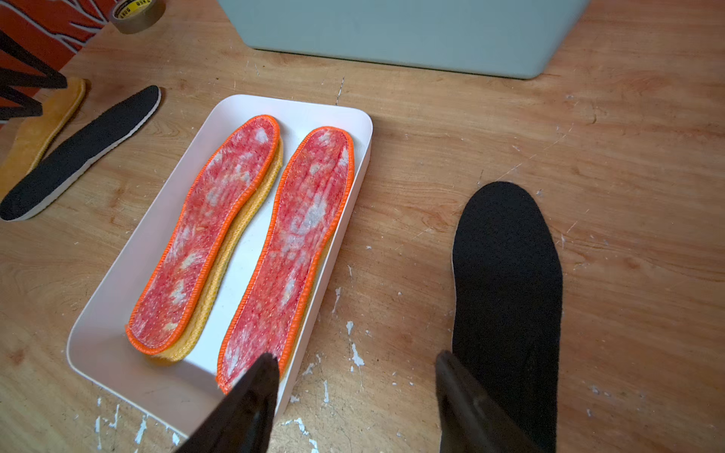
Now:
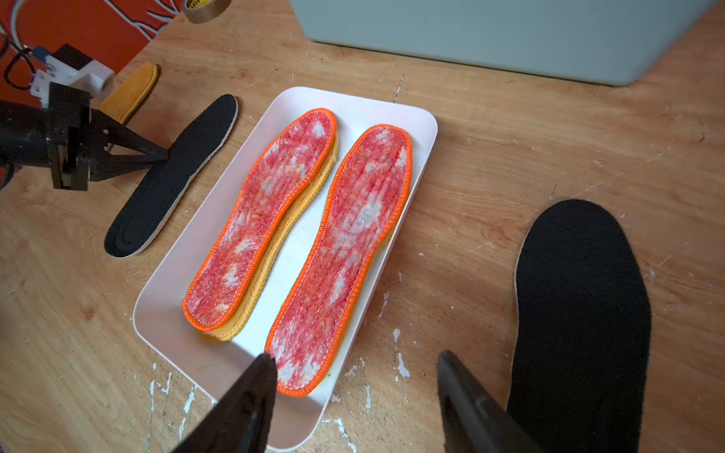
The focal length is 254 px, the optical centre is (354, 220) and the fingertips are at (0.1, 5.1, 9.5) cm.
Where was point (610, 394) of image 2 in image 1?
[533, 349]
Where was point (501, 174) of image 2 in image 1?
[436, 165]
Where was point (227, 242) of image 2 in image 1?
[172, 258]
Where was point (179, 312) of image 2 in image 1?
[123, 338]
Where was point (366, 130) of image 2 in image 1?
[309, 133]
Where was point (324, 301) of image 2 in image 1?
[276, 305]
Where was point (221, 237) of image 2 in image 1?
[165, 254]
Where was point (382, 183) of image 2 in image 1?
[326, 183]
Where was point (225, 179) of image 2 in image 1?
[164, 193]
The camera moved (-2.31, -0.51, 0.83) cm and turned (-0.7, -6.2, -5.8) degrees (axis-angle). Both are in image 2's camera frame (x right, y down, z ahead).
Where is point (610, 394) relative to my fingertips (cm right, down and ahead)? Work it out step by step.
Same point in image 1: (533, 349)
Lens distortion: small
Corrected for the turn = (533, 349) rotated by (0.7, 6.2, 5.8) degrees = (561, 376)
Parallax in x = 561 - 610 = -49 px
Pixels from centre = 561 - 354 = 207 px
Depth = (focal length * move right - pixels from centre * move ahead) / parallax = (254 * (-2.31) - 207 * 0.83) / (-49) = (-586.74 - 171.81) / (-49) = -758.55 / (-49) = 15.5 cm
Right of the camera ~ 15.6 cm
Down from the camera ~ 9.9 cm
Offset = (right, down, depth) - fingertips = (15.6, 9.9, 15.5) - (0.1, 5.1, 9.5) = (15.5, 4.8, 6.0) cm
Would the fingertips close on that exact spot? no
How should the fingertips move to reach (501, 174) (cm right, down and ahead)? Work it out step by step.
Same point in image 1: (436, 165)
Lens distortion: small
Corrected for the turn = (436, 165) rotated by (0.7, 6.2, 5.8) degrees = (473, 170)
Parallax in x = 473 - 501 = -28 px
Pixels from centre = 473 - 354 = 119 px
Depth = (focal length * move right - pixels from centre * move ahead) / parallax = (254 * (-2.31) - 119 * 0.83) / (-28) = (-586.74 - 98.77) / (-28) = -685.51 / (-28) = 24.5 cm
Right of the camera ~ 14.2 cm
Down from the camera ~ -4.1 cm
Offset = (right, down, depth) - fingertips = (14.2, -4.1, 24.5) - (0.1, 5.1, 9.5) = (14.1, -9.2, 15.0) cm
Would the fingertips close on that exact spot? no
